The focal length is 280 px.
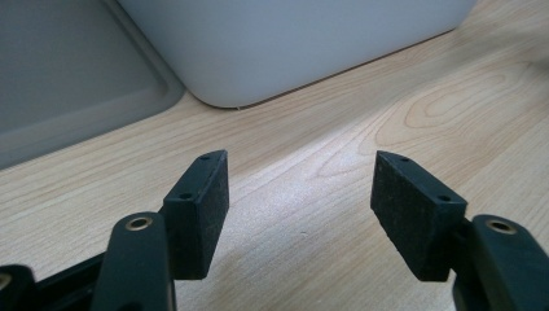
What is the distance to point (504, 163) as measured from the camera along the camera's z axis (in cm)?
16.4

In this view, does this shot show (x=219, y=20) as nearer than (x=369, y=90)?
Yes

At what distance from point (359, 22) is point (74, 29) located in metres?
0.209

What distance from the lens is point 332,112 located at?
0.181 meters

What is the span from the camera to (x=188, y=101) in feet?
0.576

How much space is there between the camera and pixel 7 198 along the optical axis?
0.123m

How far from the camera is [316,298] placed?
107 mm

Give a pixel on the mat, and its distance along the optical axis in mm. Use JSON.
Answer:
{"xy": [71, 83], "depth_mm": 172}

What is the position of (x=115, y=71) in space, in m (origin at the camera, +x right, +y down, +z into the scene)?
(-0.104, -0.055, 0.183)

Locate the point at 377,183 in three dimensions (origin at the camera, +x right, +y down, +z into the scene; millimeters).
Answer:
(35, 9, 96)

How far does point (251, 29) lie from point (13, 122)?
137 millimetres

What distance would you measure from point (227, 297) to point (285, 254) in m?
0.028

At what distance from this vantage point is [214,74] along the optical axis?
0.492ft

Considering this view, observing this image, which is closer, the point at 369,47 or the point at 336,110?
the point at 336,110

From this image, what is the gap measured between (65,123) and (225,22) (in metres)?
0.105

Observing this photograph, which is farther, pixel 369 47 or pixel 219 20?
pixel 369 47

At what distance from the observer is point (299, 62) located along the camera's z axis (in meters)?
0.169

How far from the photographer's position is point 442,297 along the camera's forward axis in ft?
0.366
